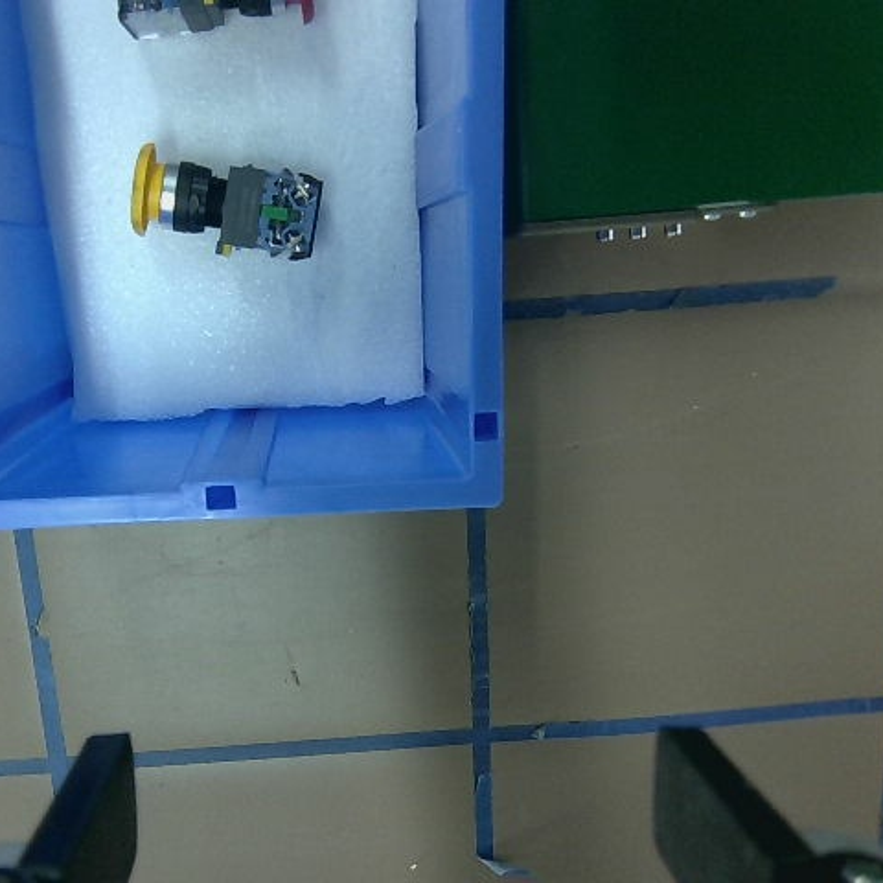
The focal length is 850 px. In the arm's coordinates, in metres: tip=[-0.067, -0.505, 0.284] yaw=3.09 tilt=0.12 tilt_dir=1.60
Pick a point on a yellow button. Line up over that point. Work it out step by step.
Yellow button: at (227, 201)
Spot straight below the gripper: (351, 511)
Error right in the picture: about -0.048 m
Error up in the picture: about 0.112 m
Picture right, in the arm's axes = (cos(yaw), sin(yaw)) = (cos(3.09), sin(3.09)) = (-0.999, 0.052)
Picture up, in the arm's axes = (-sin(yaw), cos(yaw)) = (-0.052, -0.999)
Move = error right * picture right + error up * picture up = -0.048 * (-0.999, 0.052) + 0.112 * (-0.052, -0.999) = (0.042, -0.114) m
Target = tip + move = (-0.067, -0.505) + (0.042, -0.114) = (-0.025, -0.619) m
Distance to move = sqrt(0.042^2 + (-0.114)^2) = 0.121 m
Already lined up (within 0.02 m)? 0.121 >= 0.02, so no
